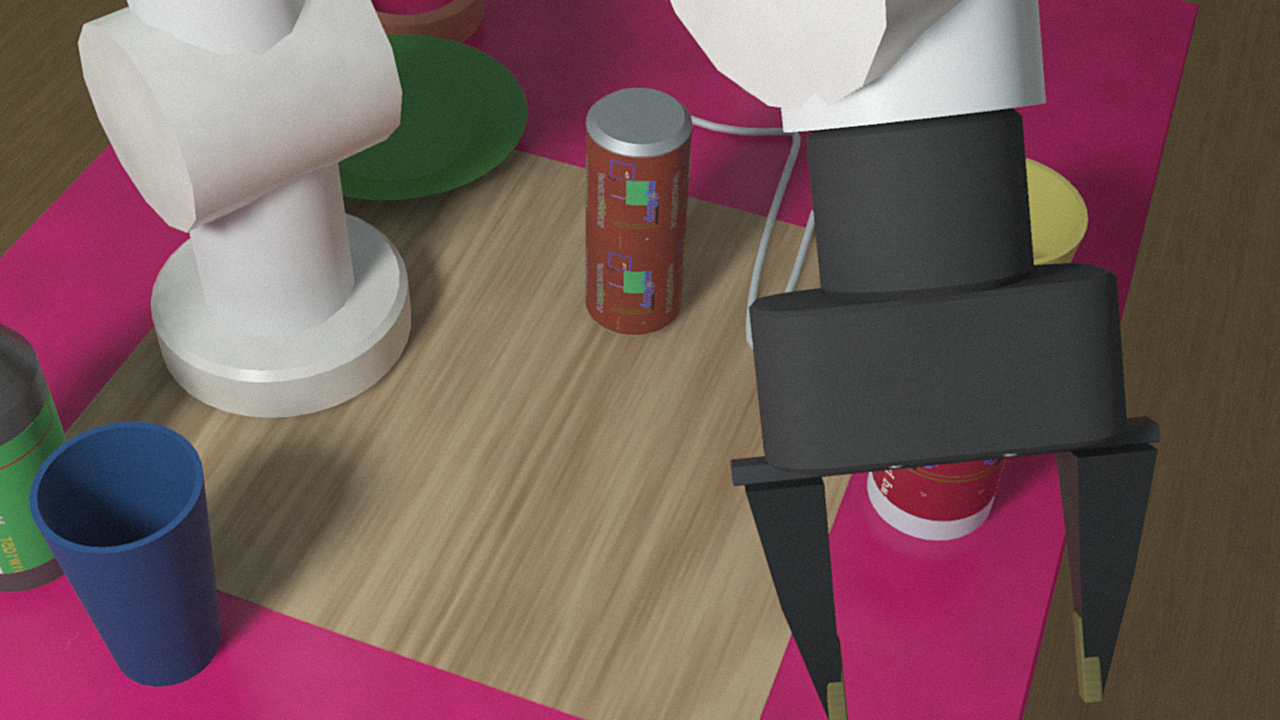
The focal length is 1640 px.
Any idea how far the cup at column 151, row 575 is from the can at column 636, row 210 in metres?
0.299
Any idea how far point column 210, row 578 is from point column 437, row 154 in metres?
0.359
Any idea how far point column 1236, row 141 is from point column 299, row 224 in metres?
1.870
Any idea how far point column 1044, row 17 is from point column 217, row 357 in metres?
0.612
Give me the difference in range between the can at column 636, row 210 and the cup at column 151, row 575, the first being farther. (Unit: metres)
0.155
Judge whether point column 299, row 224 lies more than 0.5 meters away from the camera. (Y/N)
Y.
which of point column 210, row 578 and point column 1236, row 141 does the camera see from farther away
point column 1236, row 141
